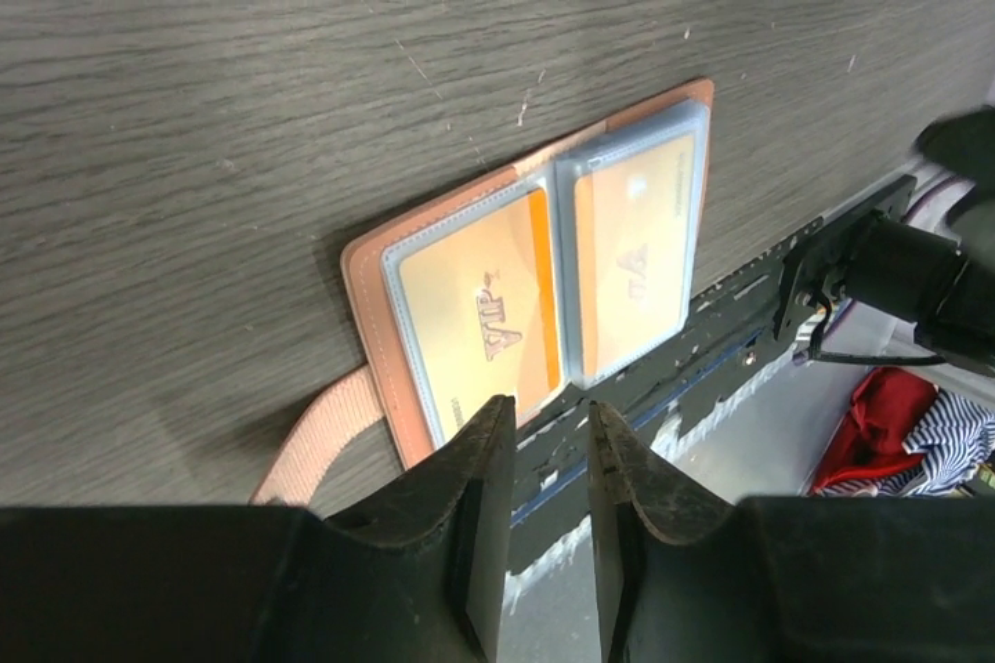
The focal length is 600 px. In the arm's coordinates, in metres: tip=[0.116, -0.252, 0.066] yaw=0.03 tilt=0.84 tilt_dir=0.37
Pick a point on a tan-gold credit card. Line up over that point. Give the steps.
Tan-gold credit card: pixel (470, 272)
Where the gripper would land: (437, 334)
Gap right in the image ≈ 0.013 m
Gap up in the image ≈ 0.015 m
Image right, in the arm's axes = (cos(yaw), sin(yaw)) = (cos(0.03), sin(0.03)) = (1.000, 0.030)
Image up, in the arm's axes = (-sin(yaw), cos(yaw)) = (-0.030, 1.000)
Move = gap right * image right + gap up * image up = 0.013 * (1.000, 0.030) + 0.015 * (-0.030, 1.000) = (0.013, 0.015) m
New position = tip + move = (0.116, -0.252) + (0.013, 0.015) = (0.129, -0.237) m
Length of the move = sqrt(0.013^2 + 0.015^2) = 0.01985 m
Lined up before the move (within 0.02 m)? 0.01985 < 0.02, so yes
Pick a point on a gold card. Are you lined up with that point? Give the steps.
Gold card: pixel (633, 196)
Where the gripper would land: (437, 334)
Gap right in the image ≈ 0.076 m
Gap up in the image ≈ 0.023 m
Image right, in the arm's axes = (cos(yaw), sin(yaw)) = (cos(0.03), sin(0.03)) = (1.000, 0.030)
Image up, in the arm's axes = (-sin(yaw), cos(yaw)) = (-0.030, 1.000)
Move = gap right * image right + gap up * image up = 0.076 * (1.000, 0.030) + 0.023 * (-0.030, 1.000) = (0.075, 0.025) m
New position = tip + move = (0.116, -0.252) + (0.075, 0.025) = (0.191, -0.227) m
Length of the move = sqrt(0.075^2 + 0.025^2) = 0.079 m
Lined up (within 0.02 m)? 0.079 >= 0.02, so no
